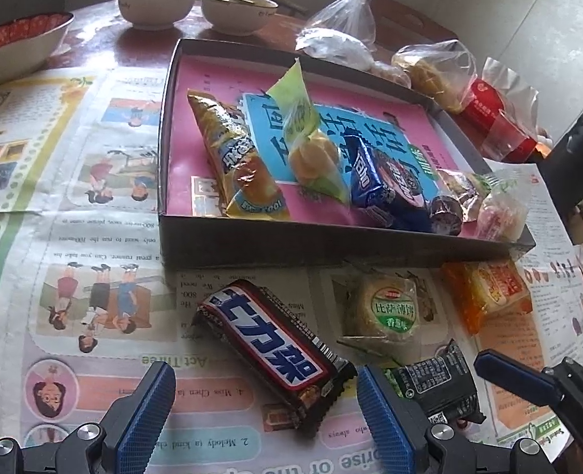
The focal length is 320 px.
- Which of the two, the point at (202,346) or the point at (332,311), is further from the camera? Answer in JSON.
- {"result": "point at (332,311)"}
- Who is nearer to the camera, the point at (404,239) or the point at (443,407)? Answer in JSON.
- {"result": "point at (443,407)"}
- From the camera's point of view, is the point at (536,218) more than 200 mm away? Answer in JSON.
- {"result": true}
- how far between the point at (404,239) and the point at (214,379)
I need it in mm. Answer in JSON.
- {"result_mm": 120}
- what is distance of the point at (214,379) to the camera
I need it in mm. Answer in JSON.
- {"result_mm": 124}
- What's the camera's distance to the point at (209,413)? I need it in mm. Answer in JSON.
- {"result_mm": 115}
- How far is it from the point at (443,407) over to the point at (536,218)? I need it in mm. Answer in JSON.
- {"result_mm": 403}
